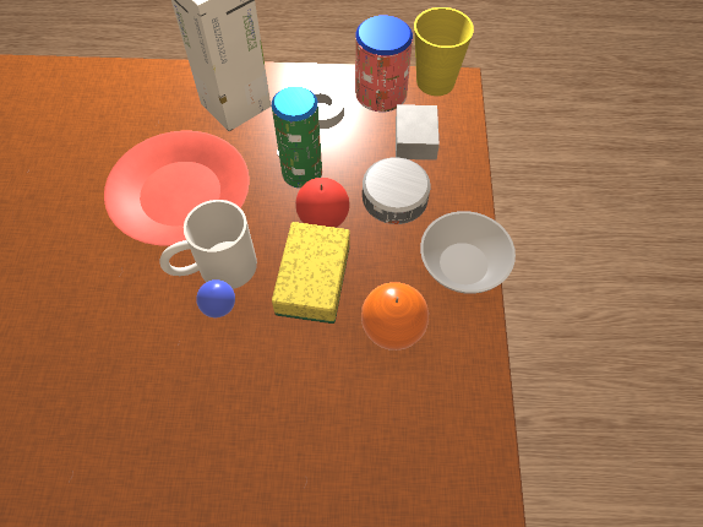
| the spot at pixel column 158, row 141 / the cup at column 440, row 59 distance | 0.388 m |
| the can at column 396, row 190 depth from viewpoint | 0.786 m |
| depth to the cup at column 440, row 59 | 0.843 m |
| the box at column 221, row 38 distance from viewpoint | 0.756 m |
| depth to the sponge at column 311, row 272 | 0.728 m |
